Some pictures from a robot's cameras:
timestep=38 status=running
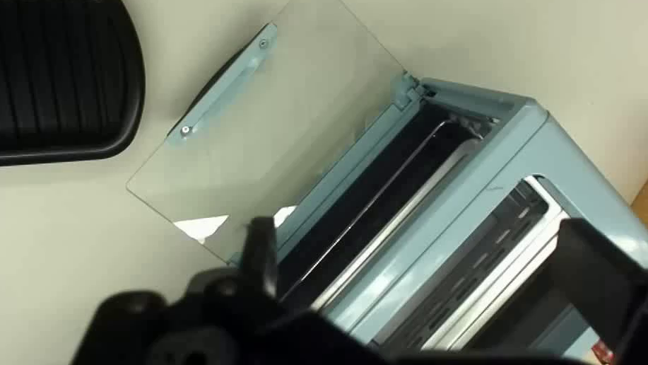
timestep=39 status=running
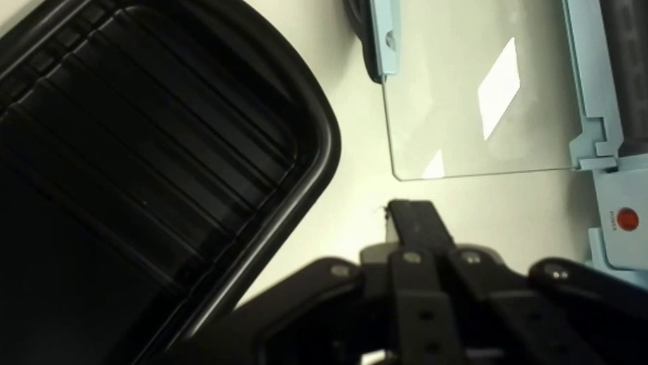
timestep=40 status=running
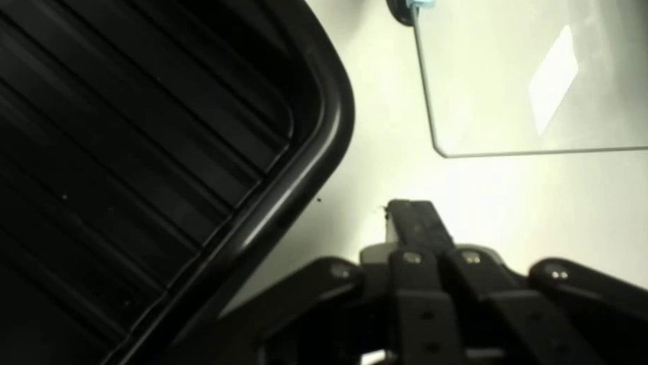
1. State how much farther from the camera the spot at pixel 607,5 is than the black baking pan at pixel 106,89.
78 millimeters
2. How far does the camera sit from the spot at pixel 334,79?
180 millimeters
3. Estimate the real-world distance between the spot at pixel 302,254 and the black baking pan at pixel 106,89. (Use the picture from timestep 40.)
91 millimeters
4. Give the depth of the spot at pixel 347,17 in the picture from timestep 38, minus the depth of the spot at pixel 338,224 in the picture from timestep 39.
197 millimeters
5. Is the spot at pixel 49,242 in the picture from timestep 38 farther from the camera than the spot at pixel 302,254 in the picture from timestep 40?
yes
